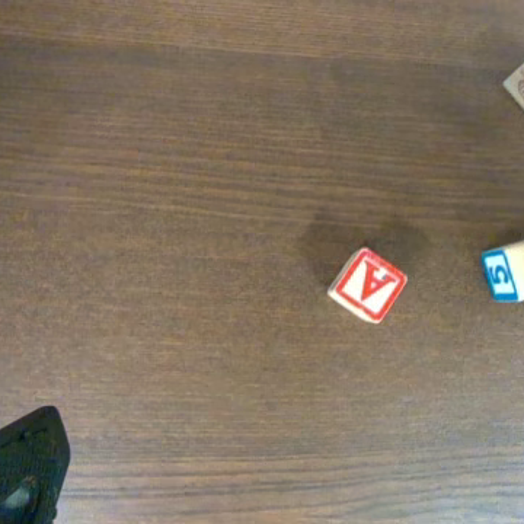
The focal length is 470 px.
(1) What is the current distance between the fingertips and the red-faced cube near (367, 286) (millimeters)? Digits only.
Solution: 162
